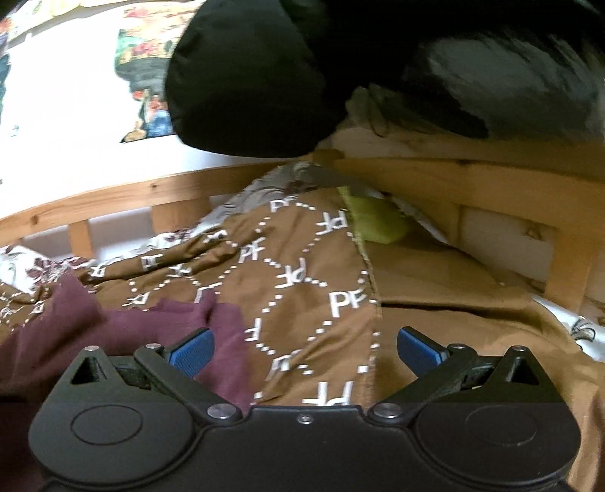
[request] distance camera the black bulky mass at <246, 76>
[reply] 24.6 centimetres
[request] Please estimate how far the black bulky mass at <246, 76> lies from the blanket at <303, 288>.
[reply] 22.6 centimetres
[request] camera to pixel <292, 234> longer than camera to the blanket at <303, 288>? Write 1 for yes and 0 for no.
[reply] 1
